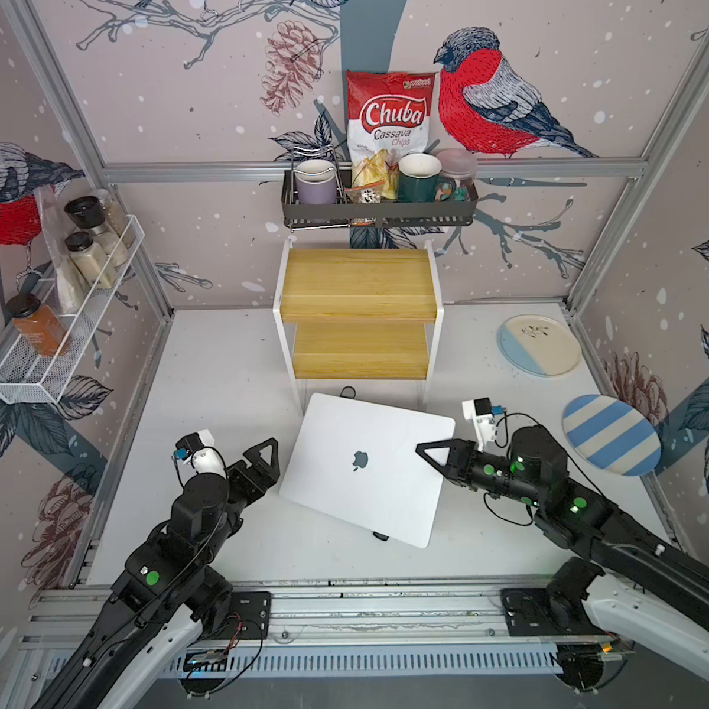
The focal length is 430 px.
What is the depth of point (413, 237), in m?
1.146
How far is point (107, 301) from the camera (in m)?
0.807
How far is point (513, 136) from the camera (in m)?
0.932
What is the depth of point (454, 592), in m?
0.777
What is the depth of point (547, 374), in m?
1.080
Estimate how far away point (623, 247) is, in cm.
107.0
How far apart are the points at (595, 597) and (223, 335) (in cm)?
99.0
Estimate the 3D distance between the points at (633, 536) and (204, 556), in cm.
55.0
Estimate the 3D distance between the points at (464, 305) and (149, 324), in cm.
91.2
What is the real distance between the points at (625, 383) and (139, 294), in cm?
128.4
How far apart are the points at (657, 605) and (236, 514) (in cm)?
58.6
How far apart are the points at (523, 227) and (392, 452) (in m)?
0.718
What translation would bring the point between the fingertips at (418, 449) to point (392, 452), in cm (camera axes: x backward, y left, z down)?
-4.1, 3.9, 1.7
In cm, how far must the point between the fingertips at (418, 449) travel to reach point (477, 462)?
10.9
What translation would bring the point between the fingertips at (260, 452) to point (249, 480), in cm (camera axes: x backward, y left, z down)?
10.9, -0.5, 1.5
